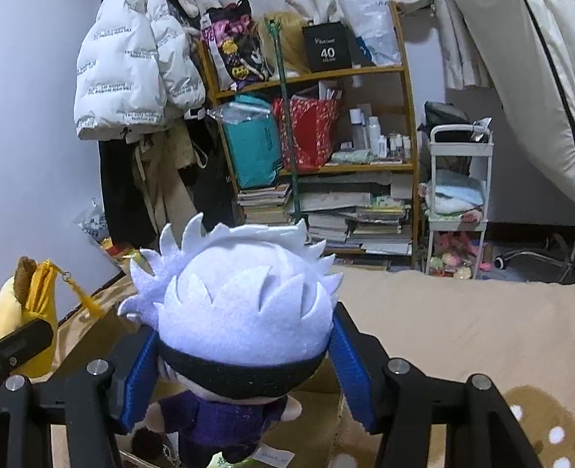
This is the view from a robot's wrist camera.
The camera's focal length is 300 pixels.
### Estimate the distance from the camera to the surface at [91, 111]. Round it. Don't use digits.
sixty-seven centimetres

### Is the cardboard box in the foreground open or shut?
The cardboard box is open.

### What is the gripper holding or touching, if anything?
A plush doll with white hair

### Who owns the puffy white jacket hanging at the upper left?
The photo cannot show its owner.

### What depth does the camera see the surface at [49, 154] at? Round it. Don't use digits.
ninety-one centimetres

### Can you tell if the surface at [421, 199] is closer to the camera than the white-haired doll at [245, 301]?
no

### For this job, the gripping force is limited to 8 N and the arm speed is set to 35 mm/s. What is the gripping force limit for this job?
The gripping force is limited to 8 N.

